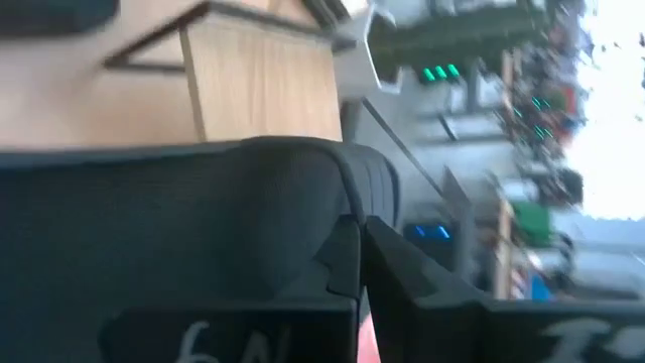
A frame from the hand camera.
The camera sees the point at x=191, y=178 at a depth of 14 cm.
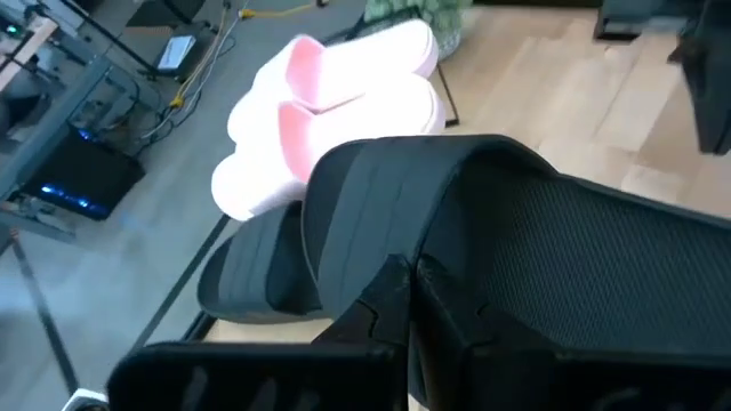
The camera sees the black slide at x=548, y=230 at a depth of 14 cm.
